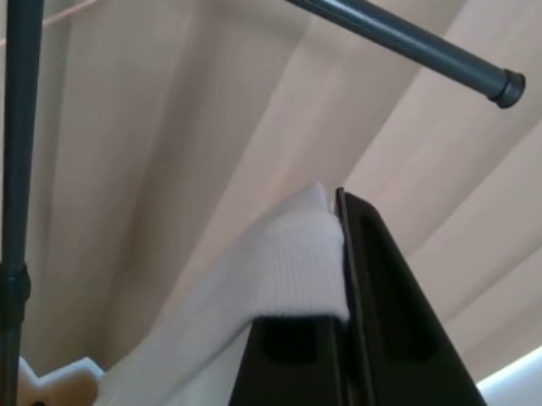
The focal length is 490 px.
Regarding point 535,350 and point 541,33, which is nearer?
point 541,33

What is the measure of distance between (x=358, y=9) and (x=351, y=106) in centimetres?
36.4

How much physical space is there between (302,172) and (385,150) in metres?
0.127

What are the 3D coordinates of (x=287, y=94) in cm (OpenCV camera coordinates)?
(2.4, -14.1, 64.5)

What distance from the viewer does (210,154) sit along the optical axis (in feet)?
2.416

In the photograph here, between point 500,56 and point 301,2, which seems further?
point 500,56

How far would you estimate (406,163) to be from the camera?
70.0 cm

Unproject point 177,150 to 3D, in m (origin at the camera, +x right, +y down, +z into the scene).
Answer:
(-0.139, -0.080, 0.754)

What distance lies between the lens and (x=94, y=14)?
577 millimetres

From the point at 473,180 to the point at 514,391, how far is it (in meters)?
0.604

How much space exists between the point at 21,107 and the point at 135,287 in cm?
72.3

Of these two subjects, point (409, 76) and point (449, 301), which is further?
point (449, 301)

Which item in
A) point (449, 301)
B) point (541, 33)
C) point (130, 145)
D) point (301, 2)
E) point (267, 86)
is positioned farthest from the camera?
point (449, 301)

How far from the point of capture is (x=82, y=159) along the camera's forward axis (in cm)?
73.2

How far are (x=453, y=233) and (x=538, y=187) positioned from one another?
0.478 feet

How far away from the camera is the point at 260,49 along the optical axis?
2.020 ft

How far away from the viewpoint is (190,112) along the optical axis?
2.317 ft

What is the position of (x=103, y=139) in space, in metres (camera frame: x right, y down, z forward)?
(-0.239, -0.091, 0.722)

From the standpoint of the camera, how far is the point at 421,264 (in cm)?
84.5

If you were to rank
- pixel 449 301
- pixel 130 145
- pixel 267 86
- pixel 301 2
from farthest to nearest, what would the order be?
pixel 449 301, pixel 130 145, pixel 267 86, pixel 301 2

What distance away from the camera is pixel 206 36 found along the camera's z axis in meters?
0.633

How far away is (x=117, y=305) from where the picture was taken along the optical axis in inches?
42.44

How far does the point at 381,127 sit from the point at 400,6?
0.162 meters
